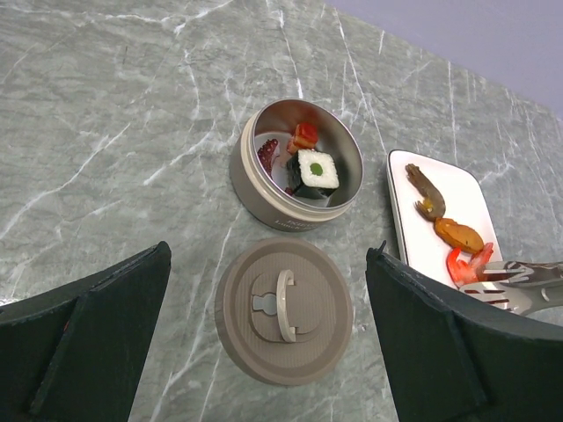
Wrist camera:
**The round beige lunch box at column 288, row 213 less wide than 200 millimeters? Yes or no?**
Yes.

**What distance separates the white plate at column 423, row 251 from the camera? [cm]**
38 centimeters.

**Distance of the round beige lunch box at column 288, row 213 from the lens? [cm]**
28 centimeters.

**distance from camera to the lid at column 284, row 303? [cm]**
25 centimeters.

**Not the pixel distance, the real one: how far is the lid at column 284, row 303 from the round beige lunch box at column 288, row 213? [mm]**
71 millimeters.

